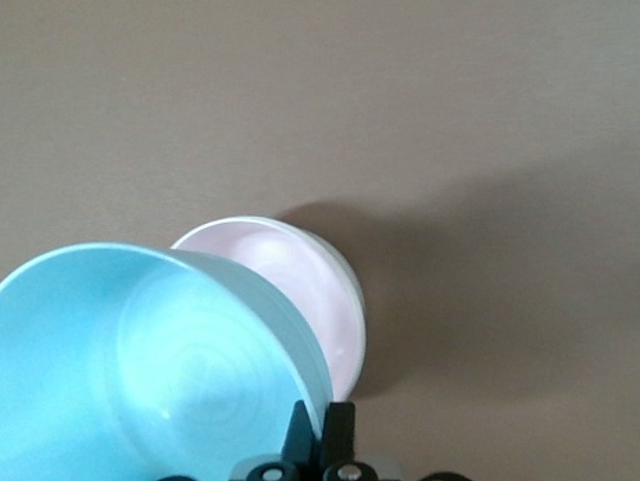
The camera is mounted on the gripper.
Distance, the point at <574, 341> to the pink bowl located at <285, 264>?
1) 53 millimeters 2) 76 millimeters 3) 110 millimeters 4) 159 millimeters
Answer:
4
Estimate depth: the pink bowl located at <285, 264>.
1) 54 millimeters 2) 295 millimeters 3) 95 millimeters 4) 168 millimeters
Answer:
2
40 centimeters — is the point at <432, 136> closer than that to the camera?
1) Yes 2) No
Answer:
1
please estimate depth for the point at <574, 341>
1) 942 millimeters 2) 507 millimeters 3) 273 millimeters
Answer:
3
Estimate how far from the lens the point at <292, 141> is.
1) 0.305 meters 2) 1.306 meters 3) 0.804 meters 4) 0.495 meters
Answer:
1
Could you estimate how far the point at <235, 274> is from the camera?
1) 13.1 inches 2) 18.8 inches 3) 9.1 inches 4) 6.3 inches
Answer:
4
